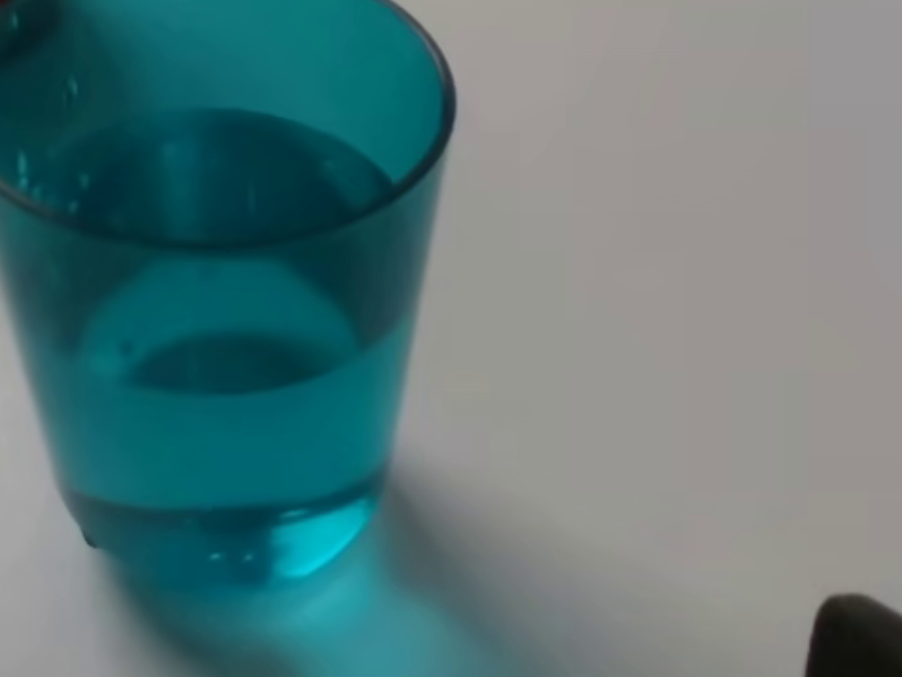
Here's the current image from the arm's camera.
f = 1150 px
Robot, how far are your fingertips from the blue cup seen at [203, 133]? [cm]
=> 10.9 cm.
